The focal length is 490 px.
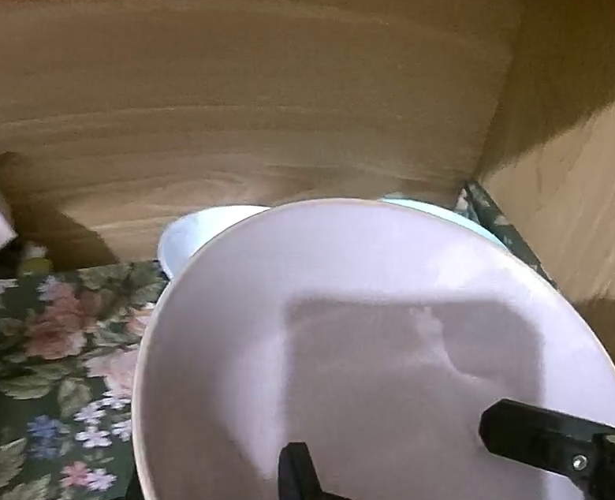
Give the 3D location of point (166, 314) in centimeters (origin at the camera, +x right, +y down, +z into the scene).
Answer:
(-3.5, 1.6, 11.5)

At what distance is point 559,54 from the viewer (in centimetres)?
37.4

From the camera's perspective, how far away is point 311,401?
15.1 cm

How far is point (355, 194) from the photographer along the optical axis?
1.427 feet

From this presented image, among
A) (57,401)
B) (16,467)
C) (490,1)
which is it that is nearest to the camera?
(16,467)

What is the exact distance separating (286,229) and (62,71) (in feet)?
0.667

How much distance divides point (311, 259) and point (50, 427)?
171 mm

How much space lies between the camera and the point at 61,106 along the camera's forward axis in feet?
0.883

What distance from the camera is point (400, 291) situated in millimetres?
175

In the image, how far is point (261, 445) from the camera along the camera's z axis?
0.132m

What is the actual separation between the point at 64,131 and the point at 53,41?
2.45 inches

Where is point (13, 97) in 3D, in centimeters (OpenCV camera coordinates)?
(-17.3, -10.3, 24.9)

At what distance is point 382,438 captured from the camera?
153mm

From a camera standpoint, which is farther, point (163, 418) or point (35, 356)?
point (35, 356)

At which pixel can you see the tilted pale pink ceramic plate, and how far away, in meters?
[376, 412], 0.158 meters

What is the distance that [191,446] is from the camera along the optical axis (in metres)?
0.104

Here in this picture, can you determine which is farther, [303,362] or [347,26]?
[347,26]

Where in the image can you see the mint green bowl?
[446,213]
